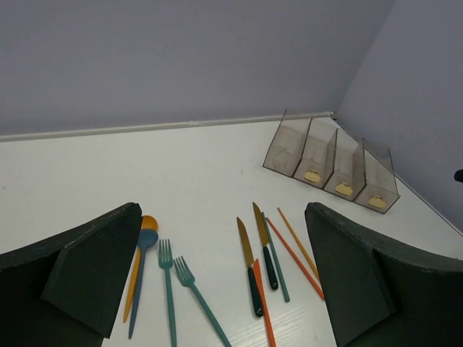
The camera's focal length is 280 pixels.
Operator: From the camera, which is not to the left of the other, the teal chopstick at (272, 247) or the orange spoon at (148, 223)?
Robot: the teal chopstick
Operator: Which way should the gripper move sideways to bump into the teal chopstick at (272, 247), left or right, from the camera's view?
Robot: right
Operator: Going by the picture, should the orange spoon at (148, 223) be shifted right or left to make it more off-centre?
Robot: left
Operator: Which of the gripper's sides, right or left, faces the teal fork at (185, 276) from the wrist camera's view?
Robot: left
